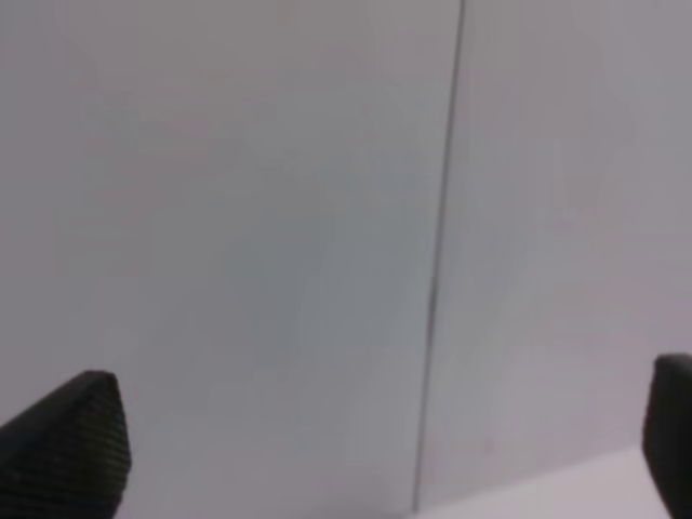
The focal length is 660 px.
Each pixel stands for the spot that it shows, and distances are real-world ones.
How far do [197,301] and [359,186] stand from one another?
0.400 feet

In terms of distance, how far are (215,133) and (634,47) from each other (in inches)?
12.12

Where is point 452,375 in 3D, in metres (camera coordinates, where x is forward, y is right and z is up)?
(0.508, 0.082, -0.094)

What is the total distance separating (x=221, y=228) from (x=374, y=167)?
0.341 feet

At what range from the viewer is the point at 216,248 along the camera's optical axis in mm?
385

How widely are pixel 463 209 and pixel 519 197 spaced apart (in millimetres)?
48

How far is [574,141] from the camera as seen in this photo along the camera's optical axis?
0.48 m

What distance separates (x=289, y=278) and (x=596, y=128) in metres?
0.25

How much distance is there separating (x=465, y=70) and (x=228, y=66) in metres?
0.15

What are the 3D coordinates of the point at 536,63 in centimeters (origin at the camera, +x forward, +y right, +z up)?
(44.1, 12.7, 12.7)

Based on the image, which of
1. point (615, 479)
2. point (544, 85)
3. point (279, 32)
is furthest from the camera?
point (615, 479)

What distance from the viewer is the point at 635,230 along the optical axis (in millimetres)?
539

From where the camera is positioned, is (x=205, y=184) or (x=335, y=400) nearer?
(x=205, y=184)

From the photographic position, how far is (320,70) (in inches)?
14.84

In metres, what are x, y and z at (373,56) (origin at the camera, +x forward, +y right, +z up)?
(0.388, 0.016, 0.116)

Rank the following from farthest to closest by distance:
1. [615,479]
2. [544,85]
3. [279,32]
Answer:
[615,479], [544,85], [279,32]

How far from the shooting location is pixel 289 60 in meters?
0.37

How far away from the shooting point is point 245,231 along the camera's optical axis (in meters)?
0.39

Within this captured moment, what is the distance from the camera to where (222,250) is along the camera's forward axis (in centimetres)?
38.7

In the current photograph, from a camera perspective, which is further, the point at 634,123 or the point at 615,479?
the point at 615,479

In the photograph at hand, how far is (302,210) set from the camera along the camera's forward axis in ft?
1.32

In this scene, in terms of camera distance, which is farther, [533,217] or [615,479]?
[615,479]

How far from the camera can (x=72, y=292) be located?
357 millimetres
